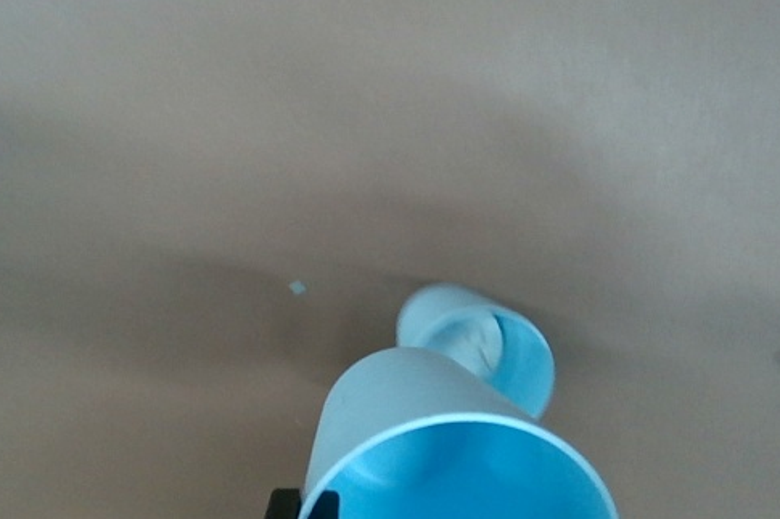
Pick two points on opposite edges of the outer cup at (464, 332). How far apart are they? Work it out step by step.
Actual span ~ 10.3 cm
Opposite edges: (407, 302), (553, 379)
Span in the image = sqrt((553 - 407)**2 + (379 - 302)**2) = 165 px
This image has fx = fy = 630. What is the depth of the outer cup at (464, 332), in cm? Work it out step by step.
Depth = focal length * actual span / span in the image = 630 * 10.3 / 165 = 39.3 cm
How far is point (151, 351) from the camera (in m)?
0.374
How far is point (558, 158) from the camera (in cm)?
35.3
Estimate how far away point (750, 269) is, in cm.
38.0
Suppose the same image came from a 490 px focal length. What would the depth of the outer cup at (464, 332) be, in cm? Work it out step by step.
Depth = focal length * actual span / span in the image = 490 * 10.3 / 165 = 30.6 cm
